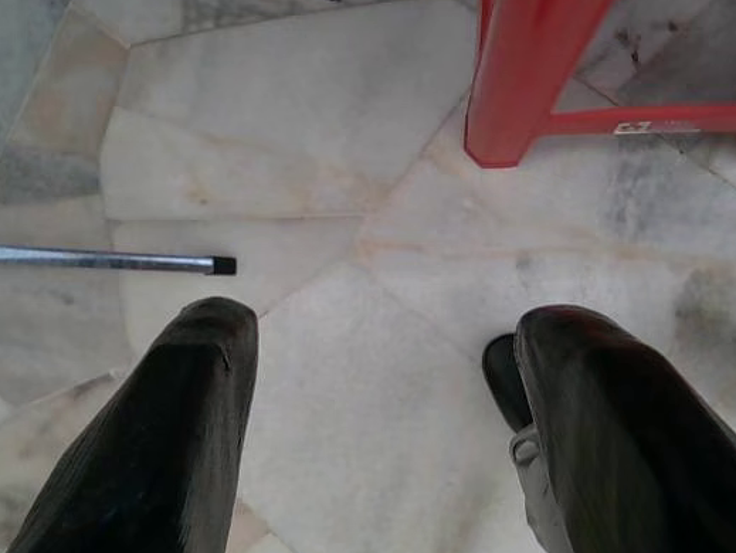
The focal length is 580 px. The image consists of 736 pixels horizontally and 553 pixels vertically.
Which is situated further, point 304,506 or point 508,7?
point 304,506

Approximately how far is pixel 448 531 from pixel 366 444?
0.437 feet

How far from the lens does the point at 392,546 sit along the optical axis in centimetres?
66.6

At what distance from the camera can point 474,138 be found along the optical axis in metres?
0.62

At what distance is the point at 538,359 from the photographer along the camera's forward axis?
0.09 metres

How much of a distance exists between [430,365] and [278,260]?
220 millimetres

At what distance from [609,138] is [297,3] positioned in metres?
0.40

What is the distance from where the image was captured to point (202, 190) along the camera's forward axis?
72.6cm

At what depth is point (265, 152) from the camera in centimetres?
71.1

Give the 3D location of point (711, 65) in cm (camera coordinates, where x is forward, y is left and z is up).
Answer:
(63.0, -36.6, 22.5)

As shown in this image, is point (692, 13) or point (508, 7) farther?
point (692, 13)

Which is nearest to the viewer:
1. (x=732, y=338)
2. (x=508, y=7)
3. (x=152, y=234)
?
(x=508, y=7)

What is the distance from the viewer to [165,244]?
733 mm

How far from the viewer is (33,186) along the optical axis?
777mm

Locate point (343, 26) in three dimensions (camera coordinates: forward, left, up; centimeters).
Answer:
(69.7, 2.9, 30.0)

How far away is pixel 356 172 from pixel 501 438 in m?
0.35

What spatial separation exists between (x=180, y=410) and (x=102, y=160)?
785mm

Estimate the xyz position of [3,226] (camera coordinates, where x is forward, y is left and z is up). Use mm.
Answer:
(784, 503, 70)

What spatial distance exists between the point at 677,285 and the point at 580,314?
614 millimetres

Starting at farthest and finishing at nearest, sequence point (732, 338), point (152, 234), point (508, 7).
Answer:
point (152, 234) > point (732, 338) > point (508, 7)

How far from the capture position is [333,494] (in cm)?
68.0

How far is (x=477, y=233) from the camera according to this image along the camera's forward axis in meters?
0.66
